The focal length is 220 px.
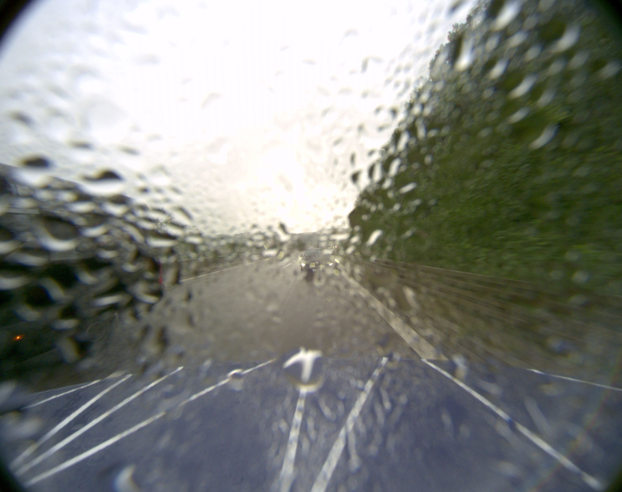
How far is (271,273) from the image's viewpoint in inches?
537

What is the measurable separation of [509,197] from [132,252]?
974 centimetres

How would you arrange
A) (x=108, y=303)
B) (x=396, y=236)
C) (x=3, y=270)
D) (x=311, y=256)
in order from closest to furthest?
(x=3, y=270), (x=108, y=303), (x=311, y=256), (x=396, y=236)

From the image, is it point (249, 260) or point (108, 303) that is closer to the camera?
point (108, 303)

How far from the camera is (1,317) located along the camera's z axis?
2.26m

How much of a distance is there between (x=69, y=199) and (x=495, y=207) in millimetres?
9511

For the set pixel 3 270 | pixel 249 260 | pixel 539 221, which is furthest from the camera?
pixel 249 260

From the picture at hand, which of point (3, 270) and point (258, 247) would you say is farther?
point (258, 247)

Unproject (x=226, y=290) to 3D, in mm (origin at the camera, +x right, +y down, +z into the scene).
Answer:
(-3446, 1688, 8795)

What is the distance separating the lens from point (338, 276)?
461 inches

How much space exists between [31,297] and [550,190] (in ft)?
28.4

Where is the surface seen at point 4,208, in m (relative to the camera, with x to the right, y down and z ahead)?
(-3.40, -0.44, 2.42)

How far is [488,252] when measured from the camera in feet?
19.4

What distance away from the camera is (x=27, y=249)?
8.42 feet

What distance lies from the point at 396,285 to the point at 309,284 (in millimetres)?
3626

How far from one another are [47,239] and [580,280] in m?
6.26

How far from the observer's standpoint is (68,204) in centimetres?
311

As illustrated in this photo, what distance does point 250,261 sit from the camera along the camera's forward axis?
23506mm

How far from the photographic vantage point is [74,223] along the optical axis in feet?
10.2

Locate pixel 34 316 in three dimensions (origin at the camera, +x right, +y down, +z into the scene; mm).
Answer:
(-3245, 790, 2554)

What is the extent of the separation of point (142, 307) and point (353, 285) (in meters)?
7.16

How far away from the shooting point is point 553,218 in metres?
4.62

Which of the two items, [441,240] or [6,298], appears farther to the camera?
[441,240]
